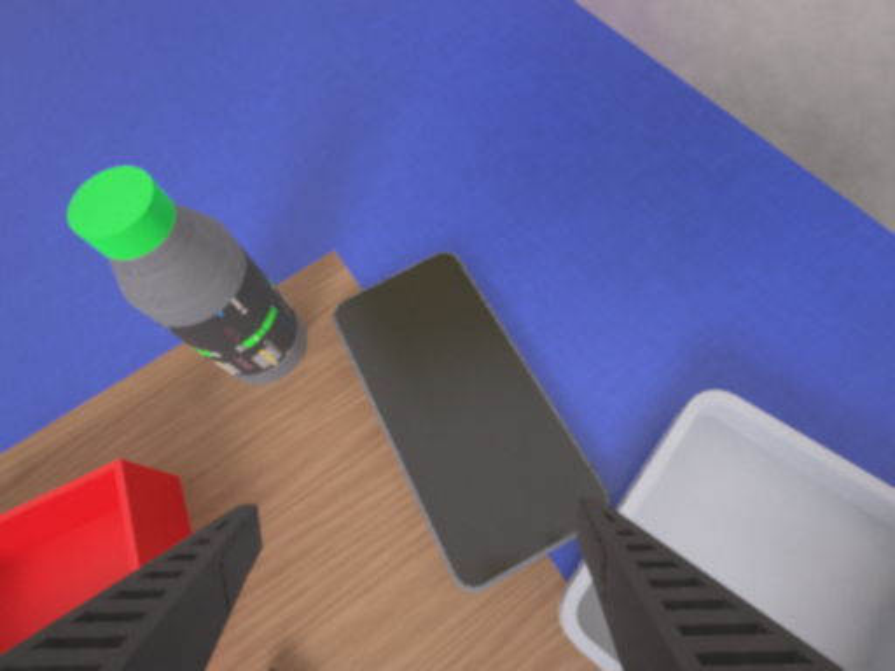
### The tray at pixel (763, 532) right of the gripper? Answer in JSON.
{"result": true}

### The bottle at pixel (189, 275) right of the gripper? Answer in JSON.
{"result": false}

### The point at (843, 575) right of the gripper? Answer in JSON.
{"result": true}

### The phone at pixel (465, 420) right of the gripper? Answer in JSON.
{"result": true}

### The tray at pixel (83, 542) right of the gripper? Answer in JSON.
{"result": false}

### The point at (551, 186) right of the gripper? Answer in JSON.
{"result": true}

